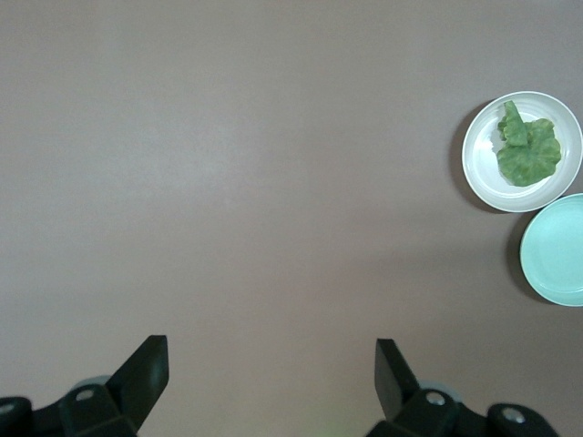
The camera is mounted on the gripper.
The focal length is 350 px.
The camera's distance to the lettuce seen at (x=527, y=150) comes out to 592 millimetres.
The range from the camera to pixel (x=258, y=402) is 680 millimetres.
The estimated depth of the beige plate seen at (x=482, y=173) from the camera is 607 millimetres.
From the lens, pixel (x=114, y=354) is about 678 millimetres away.
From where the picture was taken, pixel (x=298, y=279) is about 648 millimetres away.
